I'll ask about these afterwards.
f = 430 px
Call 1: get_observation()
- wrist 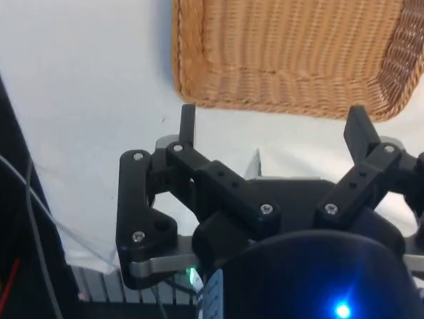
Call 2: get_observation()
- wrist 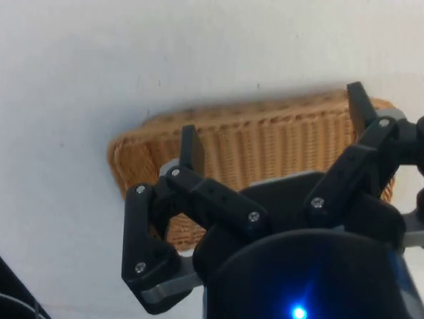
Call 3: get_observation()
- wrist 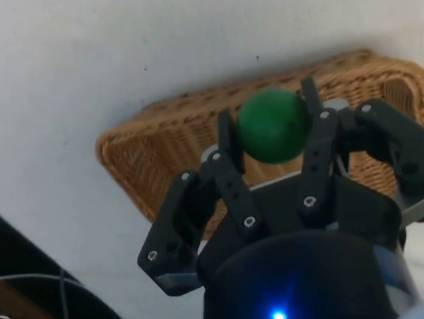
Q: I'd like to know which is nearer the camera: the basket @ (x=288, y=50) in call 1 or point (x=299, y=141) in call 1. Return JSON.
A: {"estimate": "basket @ (x=288, y=50) in call 1"}
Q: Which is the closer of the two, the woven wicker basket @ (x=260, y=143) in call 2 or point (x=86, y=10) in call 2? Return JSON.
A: {"estimate": "point (x=86, y=10) in call 2"}
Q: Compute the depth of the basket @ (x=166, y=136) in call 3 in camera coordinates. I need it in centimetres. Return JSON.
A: {"estimate_cm": 45.7}
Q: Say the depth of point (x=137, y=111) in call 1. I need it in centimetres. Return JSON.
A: {"estimate_cm": 65.4}
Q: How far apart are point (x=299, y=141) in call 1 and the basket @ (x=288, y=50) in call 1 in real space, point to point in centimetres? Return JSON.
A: {"estimate_cm": 16.5}
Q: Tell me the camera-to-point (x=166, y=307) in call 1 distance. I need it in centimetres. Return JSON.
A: {"estimate_cm": 105.9}
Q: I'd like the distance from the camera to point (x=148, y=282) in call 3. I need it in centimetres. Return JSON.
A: {"estimate_cm": 71.4}
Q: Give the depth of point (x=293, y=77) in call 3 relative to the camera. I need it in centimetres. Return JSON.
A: {"estimate_cm": 38.2}
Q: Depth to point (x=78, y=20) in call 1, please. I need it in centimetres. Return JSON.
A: {"estimate_cm": 55.9}
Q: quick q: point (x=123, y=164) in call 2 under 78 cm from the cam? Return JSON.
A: {"estimate": true}
